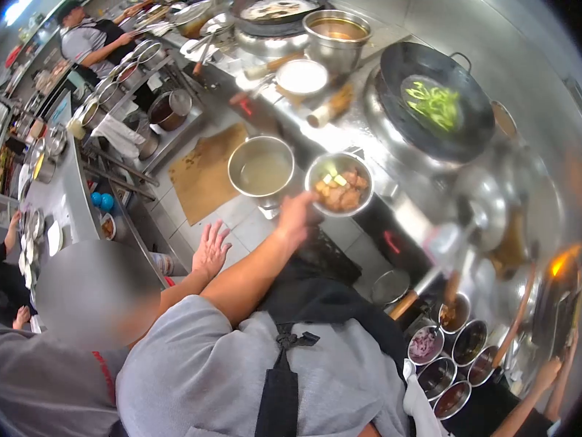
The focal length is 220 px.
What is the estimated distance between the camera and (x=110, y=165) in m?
1.186

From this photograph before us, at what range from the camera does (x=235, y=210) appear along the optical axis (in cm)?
145.6

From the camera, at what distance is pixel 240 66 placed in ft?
2.426

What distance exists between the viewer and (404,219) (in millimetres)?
594

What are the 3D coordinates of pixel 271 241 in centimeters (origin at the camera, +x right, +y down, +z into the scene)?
(-3.7, 4.5, 44.0)

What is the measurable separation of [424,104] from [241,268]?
0.738 m

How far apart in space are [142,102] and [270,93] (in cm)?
152.4

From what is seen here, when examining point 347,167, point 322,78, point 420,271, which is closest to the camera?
point 347,167

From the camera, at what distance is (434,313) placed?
61.2cm

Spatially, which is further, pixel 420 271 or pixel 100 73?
pixel 100 73

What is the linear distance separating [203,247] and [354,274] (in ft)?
3.446

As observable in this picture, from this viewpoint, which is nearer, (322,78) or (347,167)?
(347,167)

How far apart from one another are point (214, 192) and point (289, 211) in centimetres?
115.6

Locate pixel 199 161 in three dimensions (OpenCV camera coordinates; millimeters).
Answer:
(-694, -436, 1568)

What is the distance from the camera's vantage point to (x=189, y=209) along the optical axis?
5.063 feet

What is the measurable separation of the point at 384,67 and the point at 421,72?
0.251 m

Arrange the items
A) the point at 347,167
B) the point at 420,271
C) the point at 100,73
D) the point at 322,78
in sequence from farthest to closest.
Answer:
the point at 100,73
the point at 420,271
the point at 322,78
the point at 347,167

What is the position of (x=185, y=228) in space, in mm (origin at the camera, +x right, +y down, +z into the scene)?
(-779, 70, 1535)

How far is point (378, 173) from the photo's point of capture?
627 millimetres

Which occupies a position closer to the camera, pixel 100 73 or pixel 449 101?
pixel 449 101

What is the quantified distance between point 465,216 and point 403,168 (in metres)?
0.273

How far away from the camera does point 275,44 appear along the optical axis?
80.0 cm

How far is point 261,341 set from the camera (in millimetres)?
197
